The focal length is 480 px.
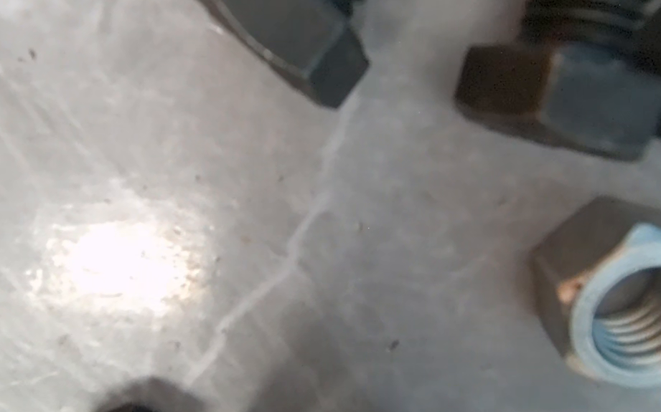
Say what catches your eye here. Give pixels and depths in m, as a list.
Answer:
- silver nut (635, 296): 0.078 m

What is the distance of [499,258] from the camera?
0.082m

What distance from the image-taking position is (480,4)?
2.63 inches

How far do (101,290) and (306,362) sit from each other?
39 mm

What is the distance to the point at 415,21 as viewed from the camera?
0.068 m

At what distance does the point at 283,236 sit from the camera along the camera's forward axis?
8.1 centimetres

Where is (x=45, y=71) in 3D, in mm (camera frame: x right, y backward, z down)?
(-44, -72, -19)

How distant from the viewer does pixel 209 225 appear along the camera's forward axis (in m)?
0.080

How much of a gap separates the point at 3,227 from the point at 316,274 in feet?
0.177

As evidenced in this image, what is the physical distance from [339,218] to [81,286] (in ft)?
0.155

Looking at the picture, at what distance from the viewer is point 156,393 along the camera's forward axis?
93 mm

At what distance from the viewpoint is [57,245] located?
82 millimetres

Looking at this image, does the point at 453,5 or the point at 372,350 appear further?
the point at 372,350

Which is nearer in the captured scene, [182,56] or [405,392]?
[182,56]

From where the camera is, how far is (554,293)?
73 millimetres

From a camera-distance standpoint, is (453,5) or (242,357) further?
(242,357)

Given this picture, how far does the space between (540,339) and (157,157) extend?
0.072 metres

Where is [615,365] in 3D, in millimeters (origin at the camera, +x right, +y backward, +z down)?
(42, -74, 22)
